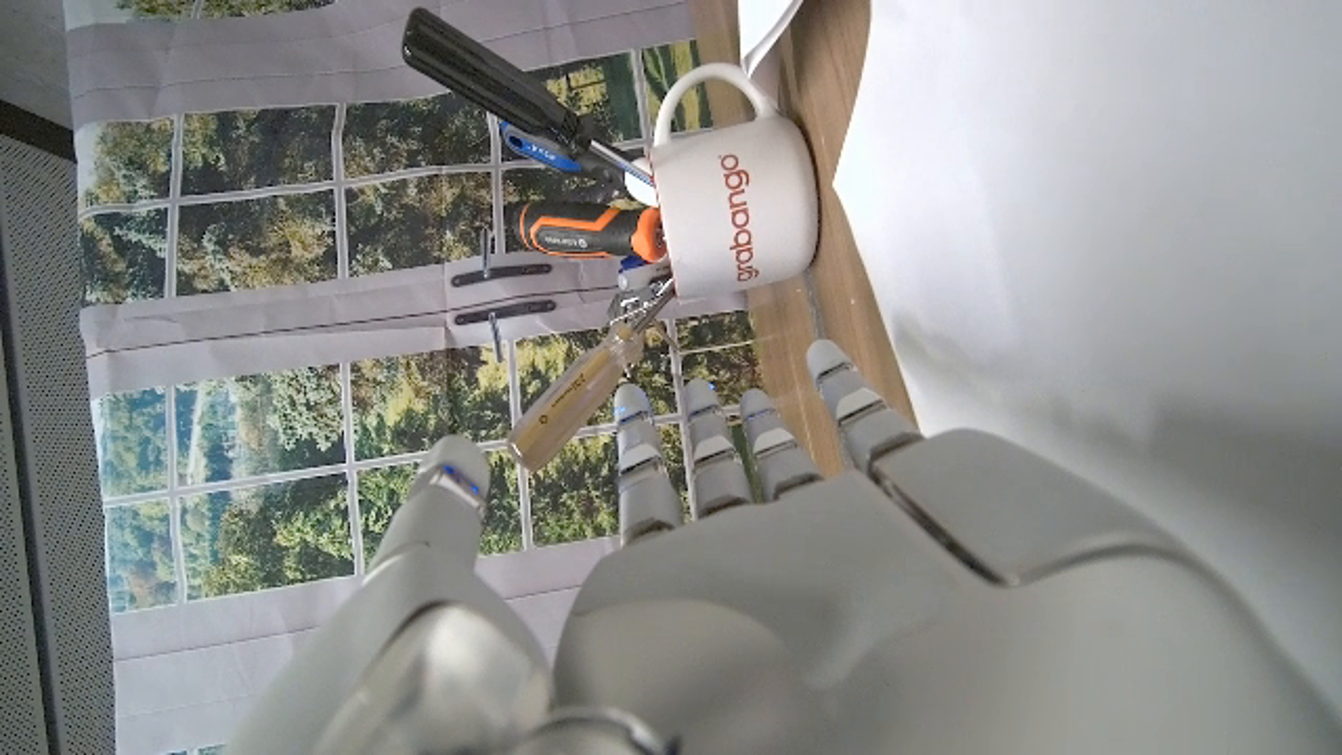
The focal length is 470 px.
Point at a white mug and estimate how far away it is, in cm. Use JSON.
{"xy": [734, 200], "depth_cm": 25.8}
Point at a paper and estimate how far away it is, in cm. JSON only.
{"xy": [1112, 231], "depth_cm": 9.5}
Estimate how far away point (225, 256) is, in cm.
57.6
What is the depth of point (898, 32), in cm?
15.5
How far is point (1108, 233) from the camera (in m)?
0.096
